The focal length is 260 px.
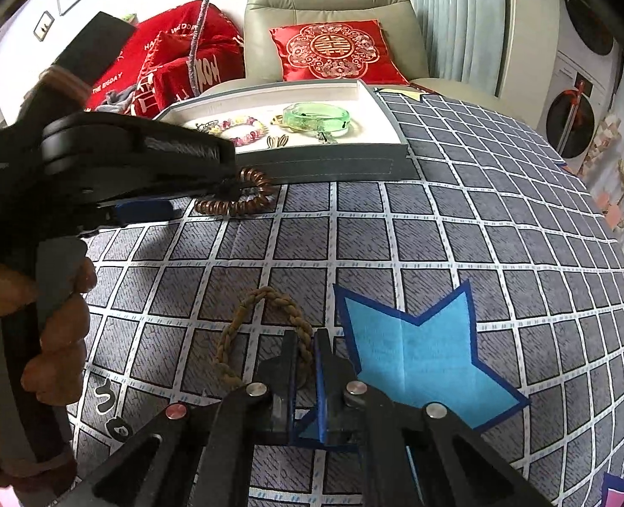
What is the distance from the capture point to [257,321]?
0.136 meters

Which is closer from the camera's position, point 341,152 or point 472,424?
point 472,424

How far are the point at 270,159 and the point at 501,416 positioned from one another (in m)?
0.226

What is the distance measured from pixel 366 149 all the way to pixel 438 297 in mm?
116

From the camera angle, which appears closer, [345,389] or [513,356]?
[345,389]

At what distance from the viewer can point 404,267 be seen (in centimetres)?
15.2

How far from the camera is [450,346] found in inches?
4.69

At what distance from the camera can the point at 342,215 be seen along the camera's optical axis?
7.13 inches

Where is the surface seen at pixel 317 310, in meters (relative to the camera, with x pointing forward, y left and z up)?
(0.138, -0.003, -0.030)

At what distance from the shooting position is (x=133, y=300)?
147 mm

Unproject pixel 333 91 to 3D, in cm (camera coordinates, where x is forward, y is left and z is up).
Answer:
(31.9, -3.2, 23.2)

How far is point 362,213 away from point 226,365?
0.133 metres

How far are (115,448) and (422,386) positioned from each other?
0.175 metres

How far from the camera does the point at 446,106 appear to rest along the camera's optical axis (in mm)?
339

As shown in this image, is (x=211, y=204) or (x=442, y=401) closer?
(x=442, y=401)

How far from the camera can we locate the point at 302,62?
678 mm

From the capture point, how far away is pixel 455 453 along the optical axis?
0.147 ft

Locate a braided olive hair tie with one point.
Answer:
(264, 327)
